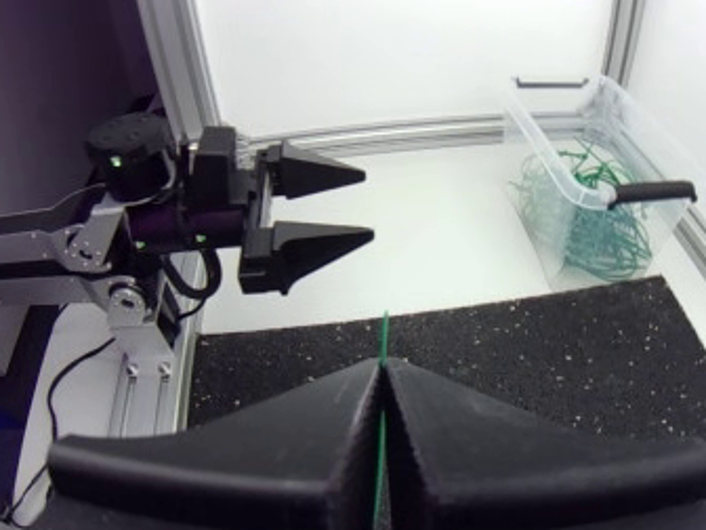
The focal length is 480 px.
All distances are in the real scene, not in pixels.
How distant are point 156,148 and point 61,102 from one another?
1.89 metres

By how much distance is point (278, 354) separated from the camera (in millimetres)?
512

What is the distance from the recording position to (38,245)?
361 mm

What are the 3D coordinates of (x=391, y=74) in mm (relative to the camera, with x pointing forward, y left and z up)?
(733, -60, 309)

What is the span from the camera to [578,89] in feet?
2.01

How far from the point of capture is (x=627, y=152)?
0.56 metres

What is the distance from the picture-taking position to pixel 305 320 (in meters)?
0.55

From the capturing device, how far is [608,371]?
1.487 ft

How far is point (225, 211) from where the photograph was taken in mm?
363

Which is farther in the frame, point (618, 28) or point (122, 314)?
point (618, 28)

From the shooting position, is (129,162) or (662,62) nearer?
(129,162)

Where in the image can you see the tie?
(383, 337)

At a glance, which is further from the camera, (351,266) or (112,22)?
(112,22)

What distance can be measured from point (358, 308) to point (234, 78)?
0.43 metres

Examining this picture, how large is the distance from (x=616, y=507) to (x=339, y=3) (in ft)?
2.41

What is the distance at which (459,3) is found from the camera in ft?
2.12

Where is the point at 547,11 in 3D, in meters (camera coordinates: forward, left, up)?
(0.657, -0.314, 0.415)

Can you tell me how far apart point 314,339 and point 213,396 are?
0.418ft
